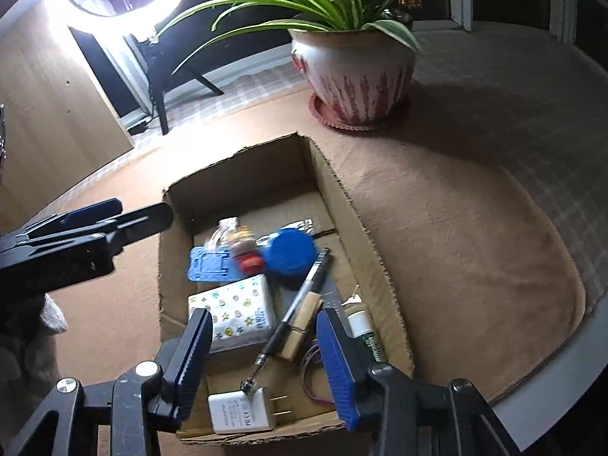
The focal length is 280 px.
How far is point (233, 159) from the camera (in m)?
0.289
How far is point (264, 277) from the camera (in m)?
0.246
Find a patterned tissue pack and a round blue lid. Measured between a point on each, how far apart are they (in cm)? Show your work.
Patterned tissue pack: pixel (235, 310), depth: about 22.9 cm
Round blue lid: pixel (292, 253), depth: about 25.5 cm
Gap across the image: about 6.8 cm
Depth gap = 25.5 - 22.9 = 2.6 cm
Distance = sqrt(gap across the image^2 + depth gap^2) = sqrt(6.8^2 + 2.6^2) = 7.3 cm
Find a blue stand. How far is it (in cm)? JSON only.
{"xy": [212, 264], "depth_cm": 27.1}
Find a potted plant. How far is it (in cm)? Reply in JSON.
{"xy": [353, 73], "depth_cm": 25.5}
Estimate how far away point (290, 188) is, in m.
0.316
